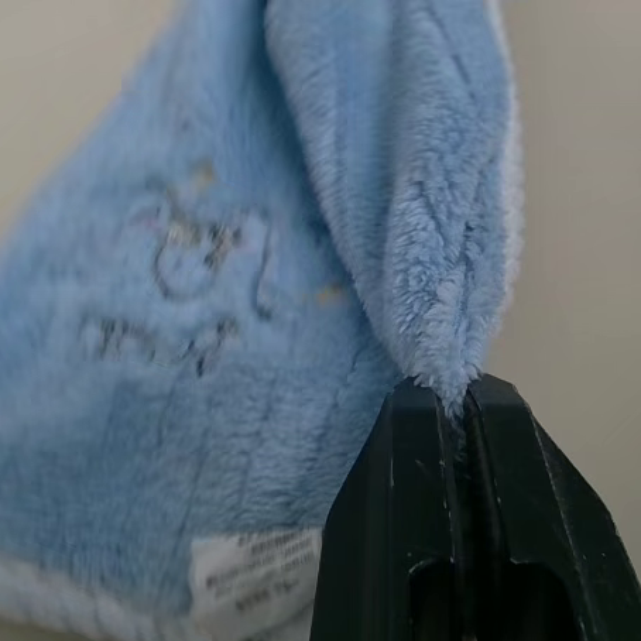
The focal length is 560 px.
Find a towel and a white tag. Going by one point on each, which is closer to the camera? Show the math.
Towel: pixel (277, 236), depth ≈ 12.0 cm
White tag: pixel (253, 582), depth ≈ 8.6 cm
Comparison: 8.6 < 12.0
Closer: white tag
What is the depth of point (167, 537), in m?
0.09
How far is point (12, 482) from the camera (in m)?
0.10
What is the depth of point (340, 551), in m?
0.06
